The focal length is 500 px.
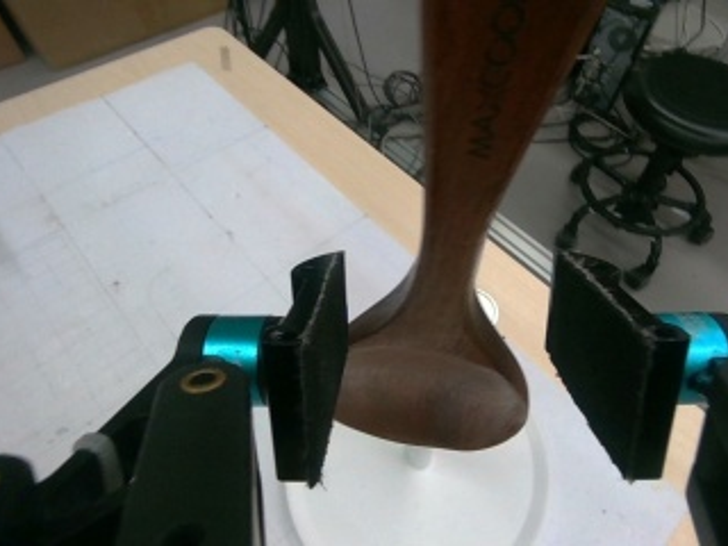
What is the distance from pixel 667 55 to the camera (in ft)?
3.455

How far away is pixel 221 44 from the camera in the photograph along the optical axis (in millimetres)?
761

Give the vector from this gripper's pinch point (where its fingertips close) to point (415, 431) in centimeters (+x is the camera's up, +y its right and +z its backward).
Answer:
(-4.8, 0.1, -5.8)

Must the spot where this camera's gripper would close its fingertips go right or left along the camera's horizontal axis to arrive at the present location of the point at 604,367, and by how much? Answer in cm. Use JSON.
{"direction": "right", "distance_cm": 2.5}

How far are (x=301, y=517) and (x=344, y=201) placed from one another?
0.323 meters

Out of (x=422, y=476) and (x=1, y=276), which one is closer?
(x=422, y=476)

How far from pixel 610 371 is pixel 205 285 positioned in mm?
460

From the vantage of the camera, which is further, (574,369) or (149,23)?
(149,23)

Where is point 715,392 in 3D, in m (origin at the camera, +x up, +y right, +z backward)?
(-0.016, 0.048, -0.063)

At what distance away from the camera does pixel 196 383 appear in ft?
0.225

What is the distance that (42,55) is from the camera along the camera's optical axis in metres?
1.711

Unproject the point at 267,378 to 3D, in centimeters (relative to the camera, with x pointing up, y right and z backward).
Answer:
(-1.6, -1.4, -7.6)

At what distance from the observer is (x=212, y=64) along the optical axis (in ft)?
2.391

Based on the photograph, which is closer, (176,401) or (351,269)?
(176,401)

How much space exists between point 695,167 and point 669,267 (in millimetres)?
436

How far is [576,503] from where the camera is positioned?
1.172 ft

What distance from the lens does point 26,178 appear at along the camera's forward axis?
58.7 cm

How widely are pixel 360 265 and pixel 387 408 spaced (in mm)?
341

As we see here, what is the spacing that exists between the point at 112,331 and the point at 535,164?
132.8 cm

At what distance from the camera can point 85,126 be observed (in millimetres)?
637

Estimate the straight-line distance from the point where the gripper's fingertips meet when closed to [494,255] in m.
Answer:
0.427

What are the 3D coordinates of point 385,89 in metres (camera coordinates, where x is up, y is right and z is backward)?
(0.613, 0.075, -1.652)

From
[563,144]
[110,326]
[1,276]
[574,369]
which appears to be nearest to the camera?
[574,369]

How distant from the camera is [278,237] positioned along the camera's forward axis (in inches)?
20.74

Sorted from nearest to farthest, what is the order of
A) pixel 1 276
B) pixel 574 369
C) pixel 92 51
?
pixel 574 369 < pixel 1 276 < pixel 92 51

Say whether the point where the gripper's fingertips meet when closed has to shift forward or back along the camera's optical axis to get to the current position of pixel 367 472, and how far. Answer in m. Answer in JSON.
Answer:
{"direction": "forward", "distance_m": 0.262}

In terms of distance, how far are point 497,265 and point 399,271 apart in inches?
4.17
